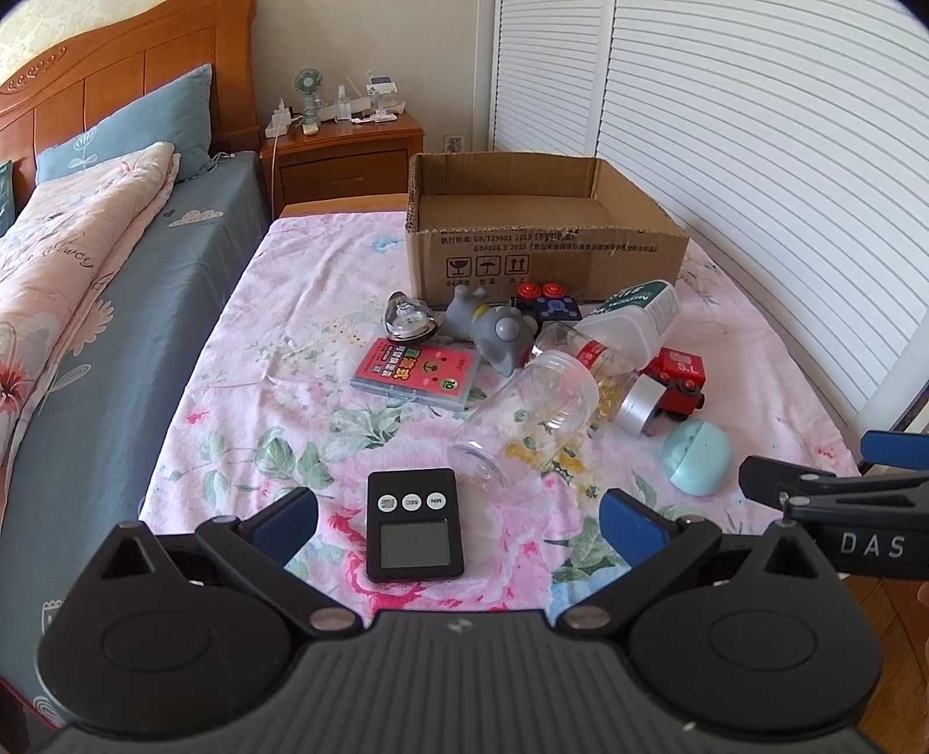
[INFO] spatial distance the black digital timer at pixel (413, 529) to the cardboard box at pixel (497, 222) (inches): 15
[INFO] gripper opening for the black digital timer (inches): 2
